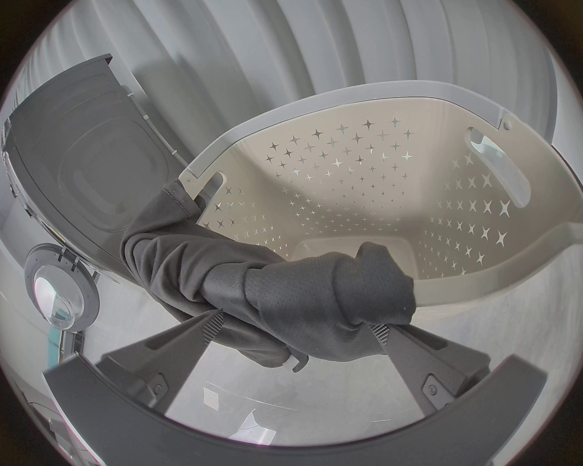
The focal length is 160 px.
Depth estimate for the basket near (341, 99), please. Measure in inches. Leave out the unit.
7.0
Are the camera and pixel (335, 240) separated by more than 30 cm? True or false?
True.
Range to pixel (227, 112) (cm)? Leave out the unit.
44.9
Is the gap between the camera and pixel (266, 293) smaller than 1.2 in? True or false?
False.
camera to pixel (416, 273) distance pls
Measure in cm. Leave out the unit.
30.6
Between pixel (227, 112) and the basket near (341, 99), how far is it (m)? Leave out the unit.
0.465
